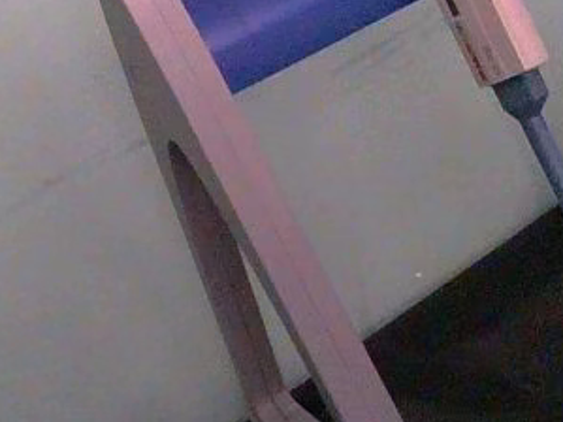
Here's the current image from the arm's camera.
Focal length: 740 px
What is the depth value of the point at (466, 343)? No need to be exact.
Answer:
Along the camera's viewing axis, the point at (466, 343) is 0.35 m out.
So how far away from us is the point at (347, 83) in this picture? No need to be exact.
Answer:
The image puts the point at (347, 83) at a depth of 0.43 m.
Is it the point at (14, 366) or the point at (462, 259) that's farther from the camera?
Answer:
Between the point at (14, 366) and the point at (462, 259), the greater distance from the camera belongs to the point at (462, 259).
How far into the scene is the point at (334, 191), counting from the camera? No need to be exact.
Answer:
The point at (334, 191) has a depth from the camera of 0.44 m.
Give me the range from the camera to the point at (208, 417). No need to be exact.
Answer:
The depth at the point at (208, 417) is 0.44 m.
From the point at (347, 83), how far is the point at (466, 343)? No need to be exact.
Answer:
The real-world distance between the point at (347, 83) and the point at (466, 343) is approximately 0.16 m.
